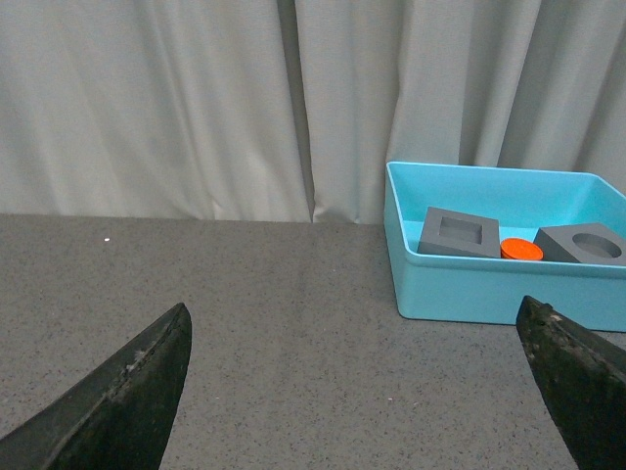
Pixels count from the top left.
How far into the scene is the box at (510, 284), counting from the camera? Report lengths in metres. 0.417m
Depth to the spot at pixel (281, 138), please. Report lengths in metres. 0.564m
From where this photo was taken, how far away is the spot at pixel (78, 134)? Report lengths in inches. 22.6in
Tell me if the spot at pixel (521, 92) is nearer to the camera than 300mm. no
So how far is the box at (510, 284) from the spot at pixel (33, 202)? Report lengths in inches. 28.3in
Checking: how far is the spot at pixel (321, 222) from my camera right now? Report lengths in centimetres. 64.4cm
